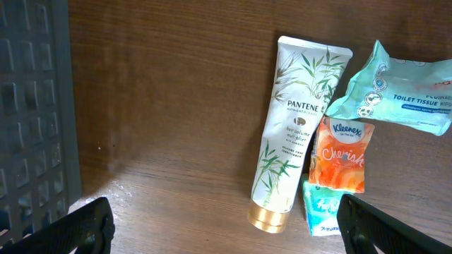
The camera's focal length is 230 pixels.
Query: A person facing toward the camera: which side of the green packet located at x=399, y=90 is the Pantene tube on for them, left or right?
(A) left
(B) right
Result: (B) right
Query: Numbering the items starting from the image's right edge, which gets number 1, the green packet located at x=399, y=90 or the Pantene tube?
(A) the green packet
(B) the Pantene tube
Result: (A) the green packet
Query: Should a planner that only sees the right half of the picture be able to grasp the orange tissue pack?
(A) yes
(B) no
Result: (A) yes
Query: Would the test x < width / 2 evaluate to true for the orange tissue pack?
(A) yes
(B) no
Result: (B) no
